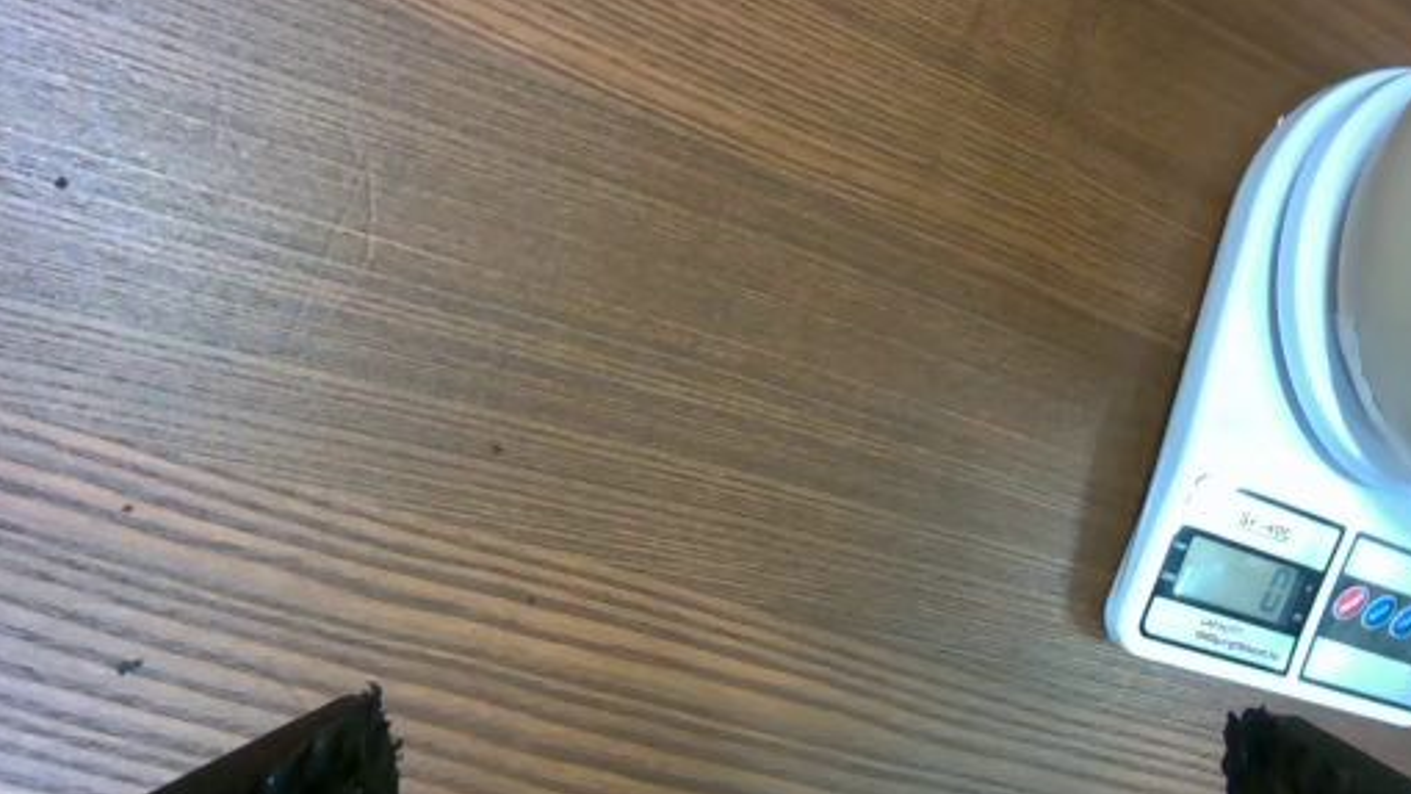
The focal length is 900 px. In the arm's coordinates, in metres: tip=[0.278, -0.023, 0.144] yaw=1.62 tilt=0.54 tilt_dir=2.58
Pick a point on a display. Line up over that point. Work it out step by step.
Display: pixel (1238, 582)
Going straight down, the gripper lands at: (641, 543)
Error right in the picture ≈ 0.189 m
Error up in the picture ≈ -0.018 m
Picture right, in the arm's axes = (cos(yaw), sin(yaw)) = (cos(1.62), sin(1.62)) = (-0.049, 0.999)
Picture up, in the arm's axes = (-sin(yaw), cos(yaw)) = (-0.999, -0.049)
Move = error right · picture right + error up · picture up = 0.189 · (-0.049, 0.999) + (-0.018) · (-0.999, -0.049) = (0.009, 0.190) m
Target = tip + move = (0.278, -0.023) + (0.009, 0.190) = (0.287, 0.167) m
Length of the move = √(0.009² + 0.190²) = 0.190 m
Lined up already (within 0.02 m)? 0.190 ≥ 0.02, so no
